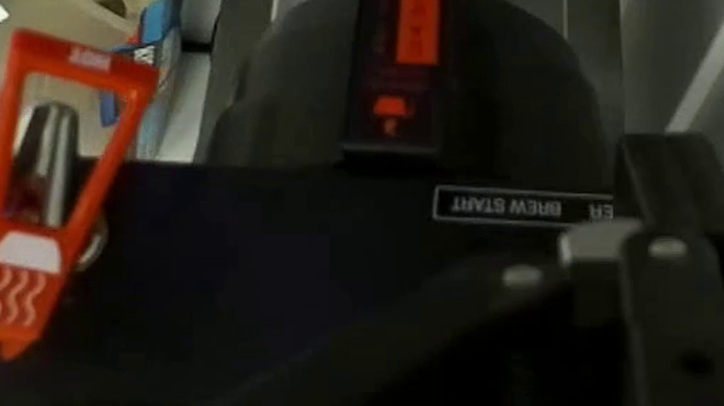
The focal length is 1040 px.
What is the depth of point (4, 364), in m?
0.223
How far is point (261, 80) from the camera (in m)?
0.317
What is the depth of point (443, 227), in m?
0.247
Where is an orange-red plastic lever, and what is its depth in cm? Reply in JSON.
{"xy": [27, 251], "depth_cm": 19.0}
